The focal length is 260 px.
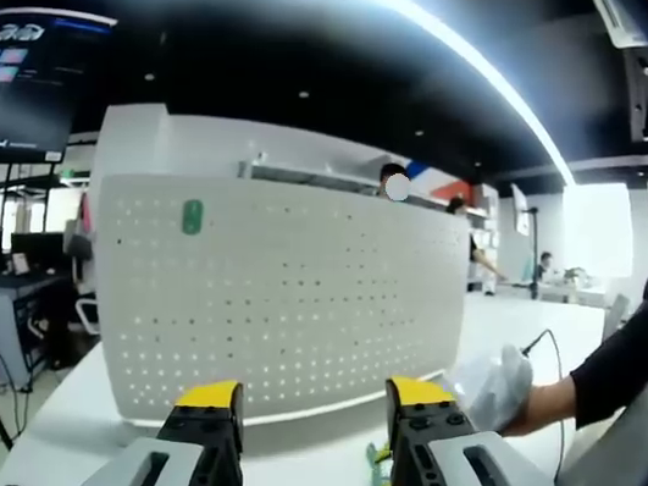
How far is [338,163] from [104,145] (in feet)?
9.280

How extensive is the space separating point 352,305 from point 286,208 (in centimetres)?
18.4

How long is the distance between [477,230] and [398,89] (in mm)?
2759

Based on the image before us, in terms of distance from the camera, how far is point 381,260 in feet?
1.418

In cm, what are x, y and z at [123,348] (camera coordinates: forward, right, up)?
(25.2, -27.0, -13.9)

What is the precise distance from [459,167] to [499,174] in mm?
984

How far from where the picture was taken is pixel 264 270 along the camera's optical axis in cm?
34.4

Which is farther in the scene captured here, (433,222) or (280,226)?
(433,222)

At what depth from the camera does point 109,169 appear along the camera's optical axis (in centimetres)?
194.3

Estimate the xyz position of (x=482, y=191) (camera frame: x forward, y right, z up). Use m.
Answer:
(4.313, 3.090, 1.052)

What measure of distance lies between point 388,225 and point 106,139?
3.080 m

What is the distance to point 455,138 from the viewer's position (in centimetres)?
310.6

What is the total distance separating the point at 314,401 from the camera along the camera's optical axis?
37.5 cm

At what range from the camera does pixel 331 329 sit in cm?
38.9

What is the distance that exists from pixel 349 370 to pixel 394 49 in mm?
2520

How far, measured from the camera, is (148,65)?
1.611 m

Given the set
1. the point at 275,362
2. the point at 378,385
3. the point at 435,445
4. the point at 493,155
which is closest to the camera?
the point at 435,445

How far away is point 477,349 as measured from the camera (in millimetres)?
646

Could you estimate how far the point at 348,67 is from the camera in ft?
6.829

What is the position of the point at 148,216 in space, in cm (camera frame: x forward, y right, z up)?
(27.6, -22.3, 3.8)

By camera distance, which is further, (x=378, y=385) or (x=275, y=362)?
(x=378, y=385)

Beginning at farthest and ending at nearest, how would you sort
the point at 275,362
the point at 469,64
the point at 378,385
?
the point at 469,64
the point at 378,385
the point at 275,362

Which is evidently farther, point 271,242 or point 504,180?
point 504,180
